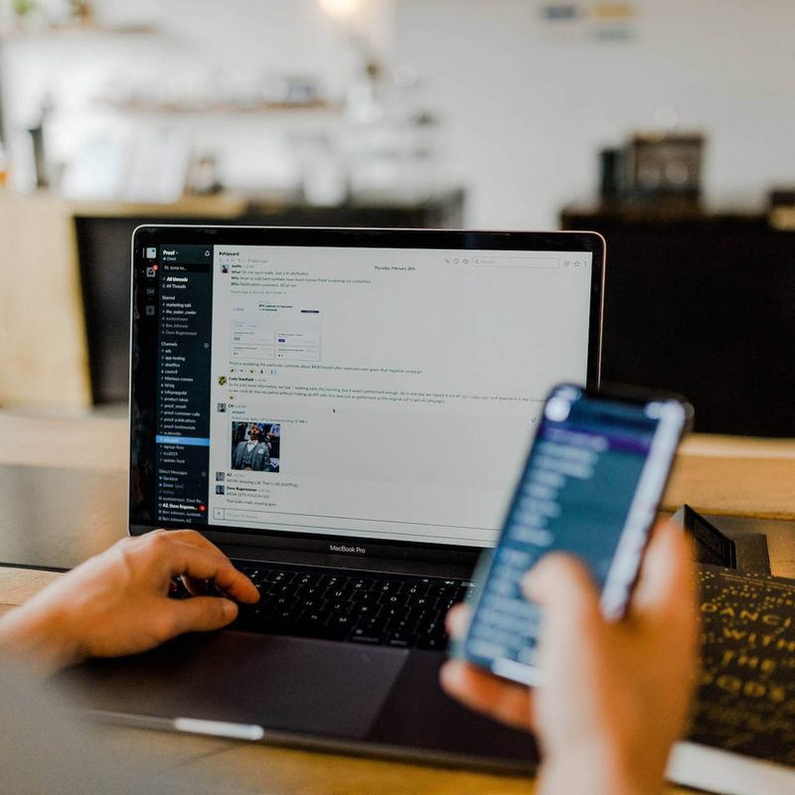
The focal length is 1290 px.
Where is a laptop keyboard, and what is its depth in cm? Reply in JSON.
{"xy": [350, 606], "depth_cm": 78.8}
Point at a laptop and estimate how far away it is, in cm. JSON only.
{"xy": [340, 464], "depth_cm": 85.4}
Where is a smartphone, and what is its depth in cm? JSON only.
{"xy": [575, 512], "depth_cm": 60.8}
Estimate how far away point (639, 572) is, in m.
0.57
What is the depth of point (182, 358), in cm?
86.9
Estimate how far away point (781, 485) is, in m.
1.02
